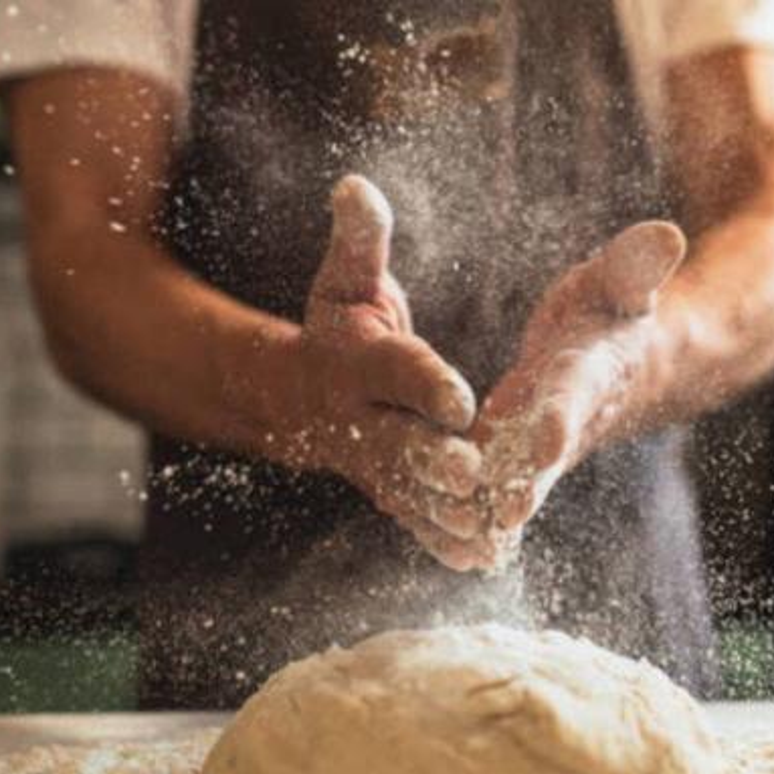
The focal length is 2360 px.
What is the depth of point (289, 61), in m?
1.376
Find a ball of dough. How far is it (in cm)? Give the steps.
Position in the image: (461, 738)
Endpoints: (211, 750), (708, 730)
Size in the image = √((708 - 211)² + (750 - 730)²) = 497 px
True size ≈ 24.0 cm
Depth = focal length · true size / size in the image = 2360 · 24.0 / 497 = 114.0 cm
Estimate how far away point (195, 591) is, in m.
1.393
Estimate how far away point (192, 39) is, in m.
1.399
